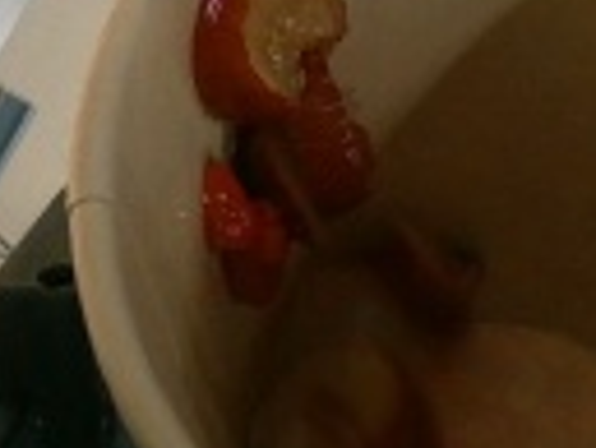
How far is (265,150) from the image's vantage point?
9.6cm

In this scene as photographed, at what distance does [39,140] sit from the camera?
148.4 cm

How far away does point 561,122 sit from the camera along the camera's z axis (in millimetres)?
124

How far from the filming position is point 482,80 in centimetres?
12.2

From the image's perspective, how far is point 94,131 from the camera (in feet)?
0.248

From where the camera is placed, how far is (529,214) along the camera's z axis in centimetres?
13.6

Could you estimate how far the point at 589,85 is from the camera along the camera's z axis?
11.7cm

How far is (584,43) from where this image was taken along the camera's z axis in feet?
0.370
